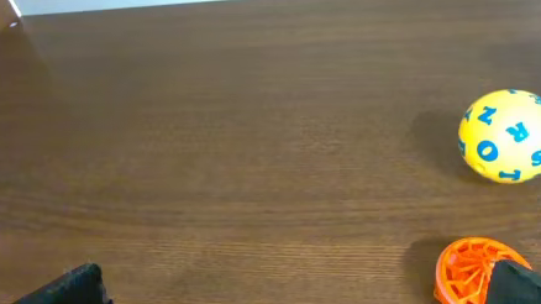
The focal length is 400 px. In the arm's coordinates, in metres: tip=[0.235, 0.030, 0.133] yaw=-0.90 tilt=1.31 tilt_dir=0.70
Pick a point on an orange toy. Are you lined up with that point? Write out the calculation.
Orange toy: at (471, 253)
Spot straight below the gripper: below the image
Gap right in the image ~ 0.085 m
Gap up in the image ~ 0.080 m
Image right, in the arm's axes = (cos(yaw), sin(yaw)) = (cos(-0.90), sin(-0.90)) = (0.622, -0.783)
Image up, in the arm's axes = (-sin(yaw), cos(yaw)) = (0.783, 0.622)
Move = gap right * image right + gap up * image up = 0.085 * (0.622, -0.783) + 0.080 * (0.783, 0.622) = (0.116, -0.017) m
Target = tip + move = (0.235, 0.030) + (0.116, -0.017) = (0.351, 0.013) m
Length of the move = sqrt(0.116**2 + (-0.017)**2) = 0.117 m
Lined up (within 0.02 m)? 0.117 >= 0.02, so no
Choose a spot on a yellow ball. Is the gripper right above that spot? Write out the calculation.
Yellow ball: at (510, 126)
Spot straight below the gripper: below the image
Gap right in the image ~ 0.125 m
Gap up in the image ~ 0.149 m
Image right, in the arm's axes = (cos(yaw), sin(yaw)) = (cos(-0.90), sin(-0.90)) = (0.622, -0.783)
Image up, in the arm's axes = (-sin(yaw), cos(yaw)) = (0.783, 0.622)
Move = gap right * image right + gap up * image up = 0.125 * (0.622, -0.783) + 0.149 * (0.783, 0.622) = (0.194, -0.005) m
Target = tip + move = (0.235, 0.030) + (0.194, -0.005) = (0.429, 0.025) m
Length of the move = sqrt(0.194**2 + (-0.005)**2) = 0.194 m
Lined up (within 0.02 m)? 0.194 >= 0.02, so no
